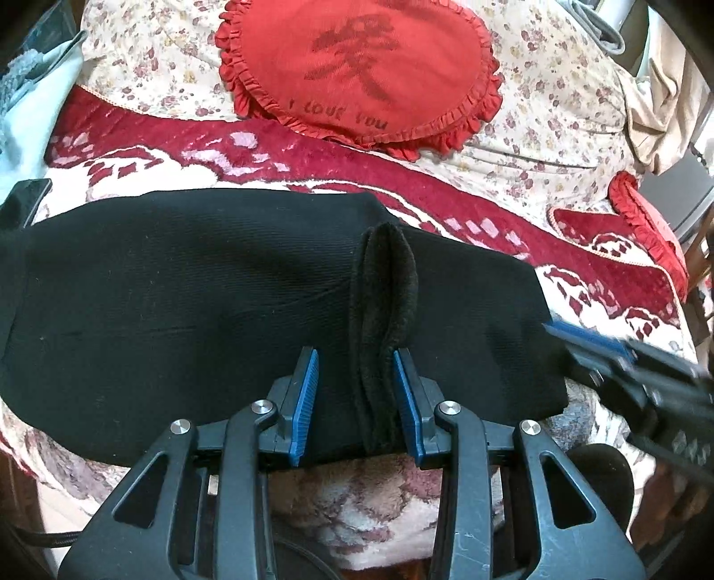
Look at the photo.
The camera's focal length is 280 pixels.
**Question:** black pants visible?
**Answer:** Yep.

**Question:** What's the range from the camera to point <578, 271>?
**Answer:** Approx. 0.30 m.

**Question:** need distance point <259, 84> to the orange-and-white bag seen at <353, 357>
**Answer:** No orange-and-white bag visible.

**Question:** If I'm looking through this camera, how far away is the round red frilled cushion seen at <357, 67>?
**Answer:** Approx. 0.26 m.

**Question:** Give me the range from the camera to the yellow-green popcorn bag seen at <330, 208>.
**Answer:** Yellow-green popcorn bag not found.

